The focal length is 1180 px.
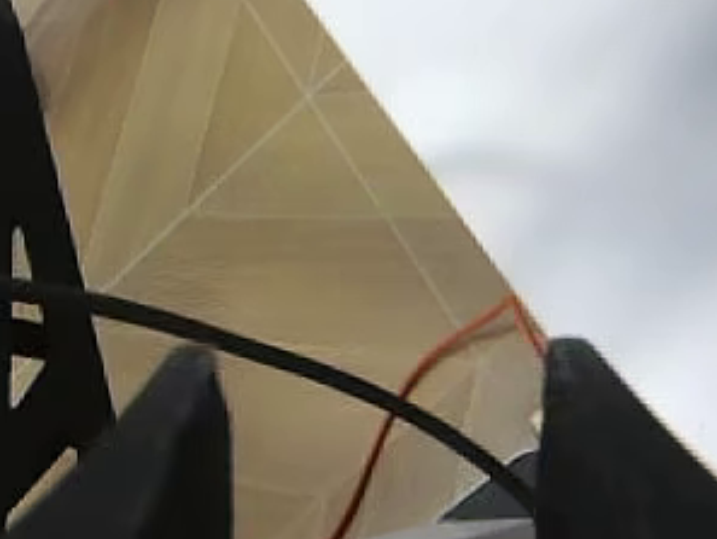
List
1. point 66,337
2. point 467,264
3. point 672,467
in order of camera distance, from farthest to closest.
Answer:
point 467,264 → point 66,337 → point 672,467

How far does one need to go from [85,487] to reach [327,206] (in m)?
1.222

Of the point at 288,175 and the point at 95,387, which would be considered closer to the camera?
the point at 95,387

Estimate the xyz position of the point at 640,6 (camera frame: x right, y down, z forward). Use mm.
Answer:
(75, -70, 310)

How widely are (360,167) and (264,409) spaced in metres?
0.280

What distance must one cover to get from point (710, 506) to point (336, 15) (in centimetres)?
29.6

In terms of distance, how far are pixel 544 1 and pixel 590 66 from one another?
0.027 meters

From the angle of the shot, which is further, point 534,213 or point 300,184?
point 300,184

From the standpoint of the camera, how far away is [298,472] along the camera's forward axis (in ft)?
4.018

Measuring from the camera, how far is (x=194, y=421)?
0.102 metres

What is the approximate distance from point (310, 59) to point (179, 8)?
269 mm

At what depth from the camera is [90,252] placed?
4.954 ft

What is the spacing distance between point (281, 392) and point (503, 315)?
0.876 ft

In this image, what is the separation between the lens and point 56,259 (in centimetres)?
44.5

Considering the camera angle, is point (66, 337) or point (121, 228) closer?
point (66, 337)

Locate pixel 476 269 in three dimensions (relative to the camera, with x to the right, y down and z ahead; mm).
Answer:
(117, 0, 1175)

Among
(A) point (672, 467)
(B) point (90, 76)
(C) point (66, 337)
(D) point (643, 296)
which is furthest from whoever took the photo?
(B) point (90, 76)

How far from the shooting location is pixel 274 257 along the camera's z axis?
1.330 meters

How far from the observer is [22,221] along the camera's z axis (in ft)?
1.418

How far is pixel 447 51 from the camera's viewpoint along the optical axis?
1.109ft

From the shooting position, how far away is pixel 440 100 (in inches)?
13.12

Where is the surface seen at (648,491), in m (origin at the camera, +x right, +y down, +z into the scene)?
(0.021, 0.016, 0.089)

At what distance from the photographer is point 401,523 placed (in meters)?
1.147
